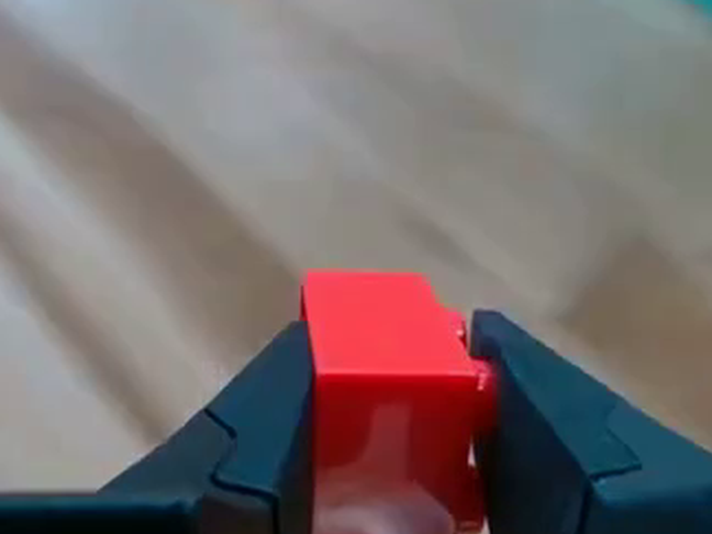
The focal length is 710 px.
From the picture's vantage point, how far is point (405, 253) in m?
0.241

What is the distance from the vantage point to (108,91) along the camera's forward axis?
11.22 inches

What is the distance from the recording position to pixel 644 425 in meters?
0.074

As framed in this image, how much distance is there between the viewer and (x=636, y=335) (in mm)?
218

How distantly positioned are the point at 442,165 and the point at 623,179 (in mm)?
56

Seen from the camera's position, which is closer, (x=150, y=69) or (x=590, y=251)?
(x=590, y=251)

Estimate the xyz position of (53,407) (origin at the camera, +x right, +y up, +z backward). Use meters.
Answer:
(-0.120, -0.056, -0.281)

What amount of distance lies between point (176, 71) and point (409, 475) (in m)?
0.228

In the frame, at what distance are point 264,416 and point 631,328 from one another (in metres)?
0.171

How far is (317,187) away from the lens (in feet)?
0.829

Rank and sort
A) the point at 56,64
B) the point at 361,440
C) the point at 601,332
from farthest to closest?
the point at 56,64 > the point at 601,332 > the point at 361,440

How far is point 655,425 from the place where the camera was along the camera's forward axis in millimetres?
74

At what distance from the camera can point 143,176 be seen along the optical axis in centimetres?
27.6

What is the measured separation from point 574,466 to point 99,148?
259 millimetres

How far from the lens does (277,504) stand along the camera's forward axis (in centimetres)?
6.4

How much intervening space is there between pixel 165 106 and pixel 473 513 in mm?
226

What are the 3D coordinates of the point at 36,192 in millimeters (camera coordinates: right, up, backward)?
(-134, 31, -292)

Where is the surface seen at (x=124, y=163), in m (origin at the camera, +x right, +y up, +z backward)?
(-0.093, 0.041, -0.279)

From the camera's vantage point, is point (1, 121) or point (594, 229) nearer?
point (594, 229)

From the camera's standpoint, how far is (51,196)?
28.9 centimetres

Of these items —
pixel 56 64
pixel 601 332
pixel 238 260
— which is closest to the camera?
pixel 601 332

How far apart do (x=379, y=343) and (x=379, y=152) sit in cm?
16.4

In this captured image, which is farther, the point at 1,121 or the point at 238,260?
the point at 1,121
